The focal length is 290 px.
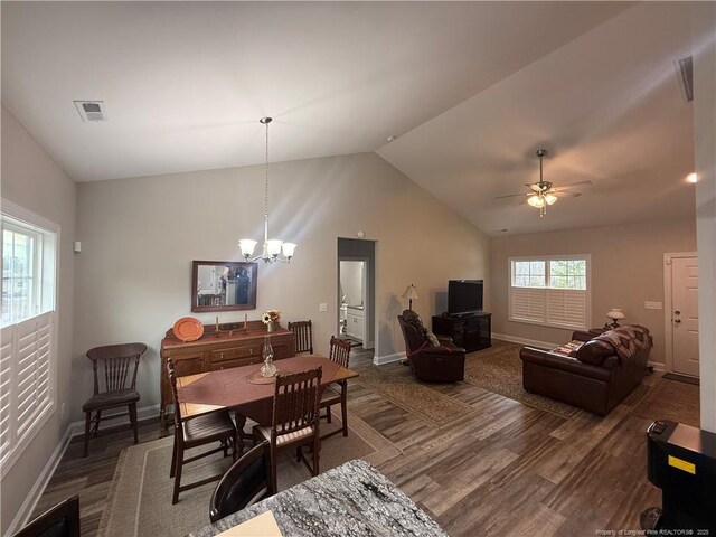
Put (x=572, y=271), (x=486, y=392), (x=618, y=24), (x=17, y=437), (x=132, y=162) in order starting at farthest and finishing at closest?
(x=572, y=271)
(x=486, y=392)
(x=132, y=162)
(x=618, y=24)
(x=17, y=437)

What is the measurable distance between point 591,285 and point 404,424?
513 centimetres

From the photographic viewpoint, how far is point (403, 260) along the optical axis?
5699 millimetres

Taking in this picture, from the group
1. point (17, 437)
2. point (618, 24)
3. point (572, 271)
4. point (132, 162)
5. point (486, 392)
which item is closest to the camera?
point (17, 437)

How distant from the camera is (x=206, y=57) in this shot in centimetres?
165

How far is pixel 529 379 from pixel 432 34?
13.6 ft

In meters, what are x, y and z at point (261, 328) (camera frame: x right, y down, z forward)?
(-1.33, 0.82, 3.98)

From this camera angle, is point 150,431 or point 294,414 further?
point 150,431

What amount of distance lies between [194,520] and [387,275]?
418 cm

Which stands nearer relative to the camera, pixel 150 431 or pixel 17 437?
pixel 17 437

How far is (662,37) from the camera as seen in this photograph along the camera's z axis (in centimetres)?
233

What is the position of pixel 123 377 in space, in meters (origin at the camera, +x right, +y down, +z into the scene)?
(-2.59, 1.20, 3.20)

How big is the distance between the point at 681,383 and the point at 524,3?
582cm

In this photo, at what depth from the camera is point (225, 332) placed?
146 inches

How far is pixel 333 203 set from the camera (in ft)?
15.7

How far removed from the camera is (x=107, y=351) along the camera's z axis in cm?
312

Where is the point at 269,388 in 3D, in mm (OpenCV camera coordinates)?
(-734, 992, 2395)

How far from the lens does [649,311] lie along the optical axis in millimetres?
5184

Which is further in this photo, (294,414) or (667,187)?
(667,187)

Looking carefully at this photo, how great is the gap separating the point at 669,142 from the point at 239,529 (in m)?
5.24

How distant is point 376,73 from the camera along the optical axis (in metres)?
2.28

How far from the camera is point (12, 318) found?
2.05m

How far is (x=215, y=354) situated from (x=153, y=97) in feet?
8.39
